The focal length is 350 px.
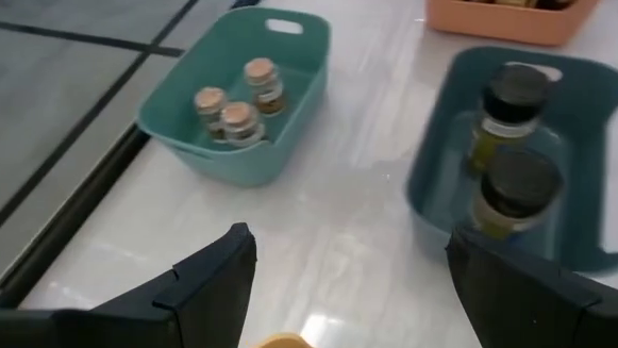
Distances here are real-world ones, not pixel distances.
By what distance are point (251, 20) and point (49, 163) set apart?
1564 mm

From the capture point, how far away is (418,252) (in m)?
0.299

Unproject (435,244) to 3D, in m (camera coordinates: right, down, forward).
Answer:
(0.098, 0.054, 0.263)

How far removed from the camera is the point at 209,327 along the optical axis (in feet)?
0.235

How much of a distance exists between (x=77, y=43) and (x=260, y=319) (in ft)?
7.937

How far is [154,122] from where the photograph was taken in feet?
1.140

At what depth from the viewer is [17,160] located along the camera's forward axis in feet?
5.280

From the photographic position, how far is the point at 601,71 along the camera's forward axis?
28.6 centimetres

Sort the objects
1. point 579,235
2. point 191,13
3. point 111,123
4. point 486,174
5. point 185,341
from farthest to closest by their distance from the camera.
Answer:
point 191,13, point 111,123, point 579,235, point 486,174, point 185,341

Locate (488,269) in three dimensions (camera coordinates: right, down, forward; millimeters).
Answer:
(43, 23, 81)

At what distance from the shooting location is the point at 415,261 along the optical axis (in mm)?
295

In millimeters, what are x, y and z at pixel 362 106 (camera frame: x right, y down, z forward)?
(63, -79, 408)

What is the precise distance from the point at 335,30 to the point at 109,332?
51.3 cm

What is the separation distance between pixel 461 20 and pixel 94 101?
6.050 ft

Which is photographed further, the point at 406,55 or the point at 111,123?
the point at 111,123

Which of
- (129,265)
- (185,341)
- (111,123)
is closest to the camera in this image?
(185,341)

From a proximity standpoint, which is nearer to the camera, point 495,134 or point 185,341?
point 185,341

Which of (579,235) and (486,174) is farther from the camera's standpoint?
(579,235)

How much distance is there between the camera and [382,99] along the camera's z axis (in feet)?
1.344

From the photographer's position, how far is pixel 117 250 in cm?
34.6

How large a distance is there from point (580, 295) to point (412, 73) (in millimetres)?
403

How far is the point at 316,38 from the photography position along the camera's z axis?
0.401 meters

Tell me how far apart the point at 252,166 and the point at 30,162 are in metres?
1.753
